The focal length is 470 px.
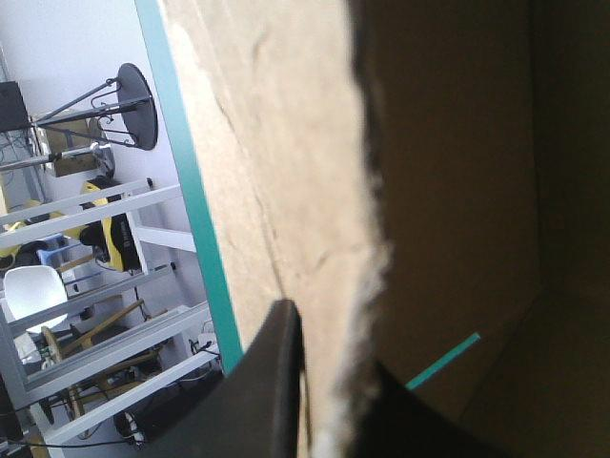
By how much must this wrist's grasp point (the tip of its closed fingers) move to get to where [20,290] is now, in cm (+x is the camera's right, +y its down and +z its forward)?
(-156.7, 44.4, 254.1)

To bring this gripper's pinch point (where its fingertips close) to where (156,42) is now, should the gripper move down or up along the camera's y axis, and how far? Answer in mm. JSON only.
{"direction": "up", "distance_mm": 182}

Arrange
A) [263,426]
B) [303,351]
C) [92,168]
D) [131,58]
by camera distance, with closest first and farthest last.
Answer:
[263,426] → [303,351] → [131,58] → [92,168]

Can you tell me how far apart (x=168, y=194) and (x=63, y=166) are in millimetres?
1463

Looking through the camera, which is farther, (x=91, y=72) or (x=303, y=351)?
(x=91, y=72)

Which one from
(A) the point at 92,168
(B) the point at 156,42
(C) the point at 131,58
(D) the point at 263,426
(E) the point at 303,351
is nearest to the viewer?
(D) the point at 263,426

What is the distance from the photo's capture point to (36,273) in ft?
8.882

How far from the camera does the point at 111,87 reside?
7.738 ft

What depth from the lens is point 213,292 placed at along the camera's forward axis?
0.528 m

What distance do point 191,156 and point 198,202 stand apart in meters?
0.050

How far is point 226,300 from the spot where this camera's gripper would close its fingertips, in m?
0.405

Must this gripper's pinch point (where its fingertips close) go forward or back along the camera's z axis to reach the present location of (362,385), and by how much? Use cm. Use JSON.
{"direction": "back", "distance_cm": 4.4}

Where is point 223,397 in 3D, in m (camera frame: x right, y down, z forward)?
(-0.012, 0.030, 0.074)

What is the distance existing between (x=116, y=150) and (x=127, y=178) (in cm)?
16.4

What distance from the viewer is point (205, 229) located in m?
0.489

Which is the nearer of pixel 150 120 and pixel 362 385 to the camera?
pixel 362 385

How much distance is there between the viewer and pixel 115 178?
273.7 centimetres

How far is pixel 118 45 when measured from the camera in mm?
2153

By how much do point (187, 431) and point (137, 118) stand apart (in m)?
2.377

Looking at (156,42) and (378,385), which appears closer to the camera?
(378,385)

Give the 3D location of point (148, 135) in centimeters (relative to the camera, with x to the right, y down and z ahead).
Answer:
(-72.2, -33.3, 223.8)

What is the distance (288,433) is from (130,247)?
2.873 m

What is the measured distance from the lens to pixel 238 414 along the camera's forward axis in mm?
69

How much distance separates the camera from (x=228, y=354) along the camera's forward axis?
55.4 centimetres

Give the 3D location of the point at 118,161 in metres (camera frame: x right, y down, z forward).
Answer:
(-1.009, -0.242, 2.624)

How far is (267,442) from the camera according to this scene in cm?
6.1

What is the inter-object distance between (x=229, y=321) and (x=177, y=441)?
1.557 feet
